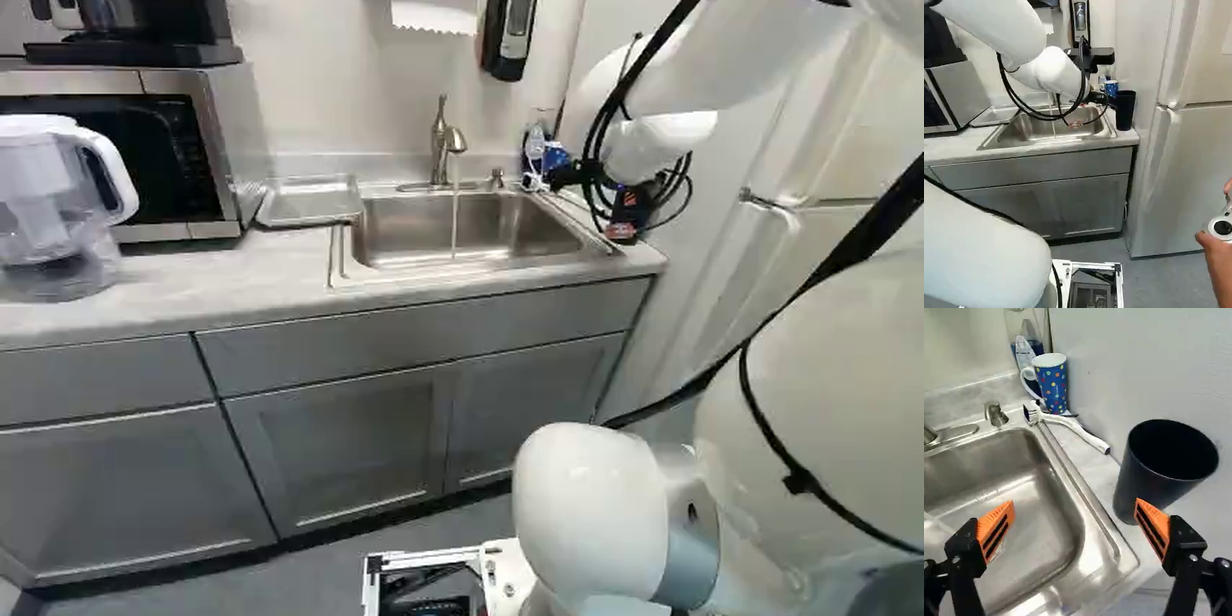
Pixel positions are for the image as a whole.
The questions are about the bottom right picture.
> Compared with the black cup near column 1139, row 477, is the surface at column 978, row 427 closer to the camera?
no
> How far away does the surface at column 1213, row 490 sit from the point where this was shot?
0.196 meters
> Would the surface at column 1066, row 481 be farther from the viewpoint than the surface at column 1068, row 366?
no
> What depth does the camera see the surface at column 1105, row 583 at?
0.223 meters
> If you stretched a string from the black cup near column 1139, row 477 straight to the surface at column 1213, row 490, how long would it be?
0.110 meters
